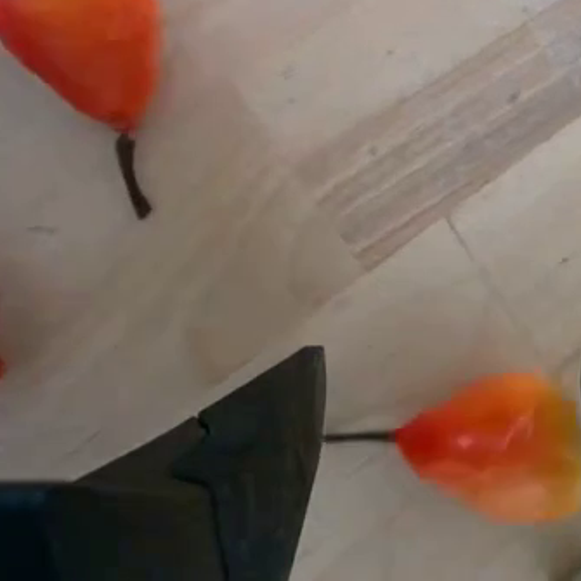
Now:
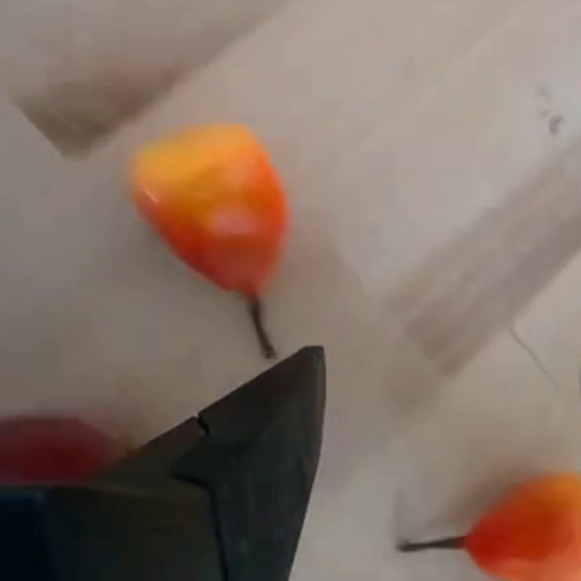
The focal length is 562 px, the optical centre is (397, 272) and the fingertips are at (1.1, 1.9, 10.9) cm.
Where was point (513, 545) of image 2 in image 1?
[451, 446]
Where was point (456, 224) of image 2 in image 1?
[392, 85]
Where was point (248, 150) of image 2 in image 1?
out of view
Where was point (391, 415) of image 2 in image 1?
[297, 301]
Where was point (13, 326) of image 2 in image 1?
out of view
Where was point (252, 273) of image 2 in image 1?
[124, 102]
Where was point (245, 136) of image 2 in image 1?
out of view
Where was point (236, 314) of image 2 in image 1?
[100, 151]
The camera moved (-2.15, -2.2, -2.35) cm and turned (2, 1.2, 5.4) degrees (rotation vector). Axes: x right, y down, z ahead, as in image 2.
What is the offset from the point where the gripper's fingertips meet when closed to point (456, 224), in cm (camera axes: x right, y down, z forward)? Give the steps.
Match in image 1: (392, 85)
Lens distortion: small
With the camera's turn undone = (392, 85) rotated by (-2, -1.2, -5.4) degrees = (364, 108)
Parallax in y = 108 - 224 = -116 px
Pixels from centre = 108 - 272 = -164 px
Depth = (focal length * move down - pixels from centre * move ahead) / parallax = (562 * (-2.2) - (-164) * (-2.35)) / (-116) = (-1236.4 - 385.4) / (-116) = -1621.8 / (-116) = 14.0 cm
Right of the camera = (x - centre x) * depth / focal length = (456 - 397) * 14.0 / 562 = 1.5 cm
Down from the camera = (y - centre y) * depth / focal length = (224 - 272) * 14.0 / 562 = -1.2 cm
Offset = (right, down, depth) - fingertips = (1.5, -1.2, 14.0) - (1.1, 1.9, 10.9) = (0.4, -3.1, 3.1) cm
Between the fingers? no
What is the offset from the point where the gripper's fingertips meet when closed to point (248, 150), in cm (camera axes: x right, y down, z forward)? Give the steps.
Match in image 1: out of view, so can't triangulate
Depth ≈ 10.3 cm
Right of the camera = (x - centre x) * depth / focal length = (248 - 397) * 10.3 / 562 = -2.7 cm
Down from the camera = (y - centre y) * depth / focal length = (150 - 272) * 10.3 / 562 = -2.2 cm
Offset = (right, down, depth) - fingertips = (-2.7, -2.2, 10.3) - (1.1, 1.9, 10.9) = (-3.8, -4.1, -0.6) cm
Between the fingers? no
